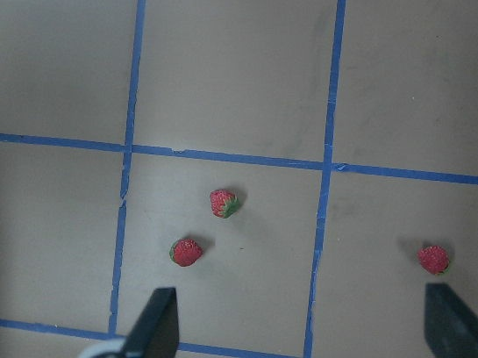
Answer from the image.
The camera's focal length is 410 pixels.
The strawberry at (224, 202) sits 468 mm from the camera.
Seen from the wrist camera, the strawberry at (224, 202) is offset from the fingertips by 65 mm to the left.
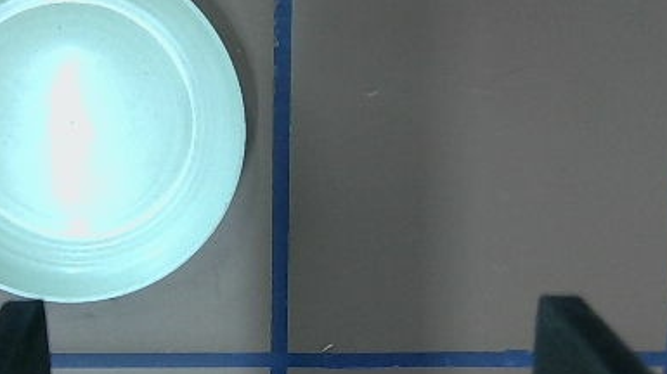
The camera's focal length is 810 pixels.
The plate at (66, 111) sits 452 mm from the camera.
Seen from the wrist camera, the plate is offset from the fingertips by 110 mm to the left.
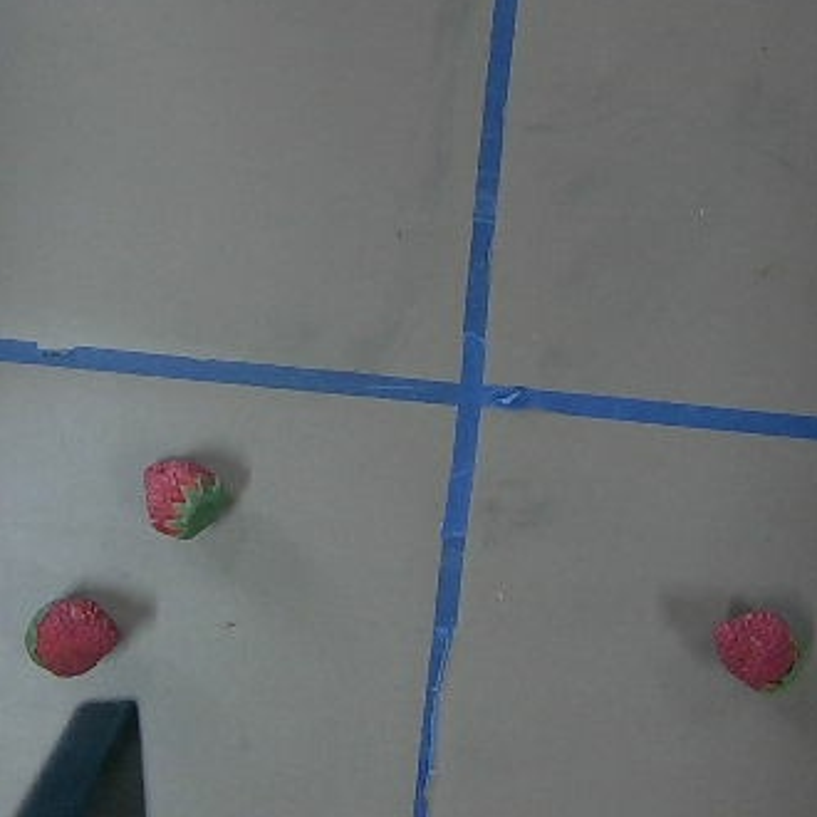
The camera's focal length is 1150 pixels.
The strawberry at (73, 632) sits 475 mm from the camera.
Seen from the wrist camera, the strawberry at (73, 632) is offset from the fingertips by 149 mm to the left.
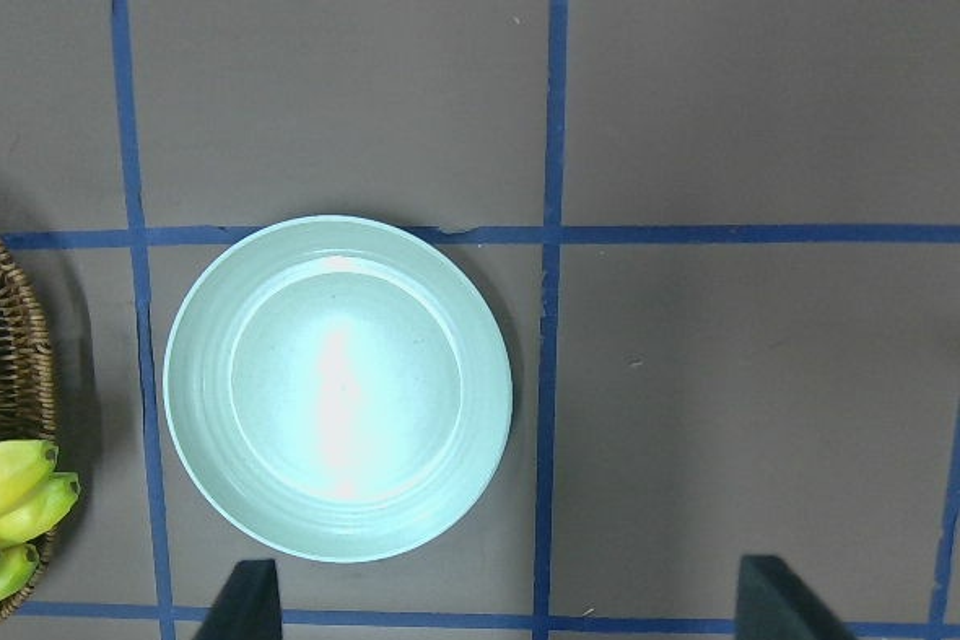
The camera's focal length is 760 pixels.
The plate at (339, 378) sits 440 mm from the camera.
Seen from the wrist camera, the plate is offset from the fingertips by 83 mm to the left.
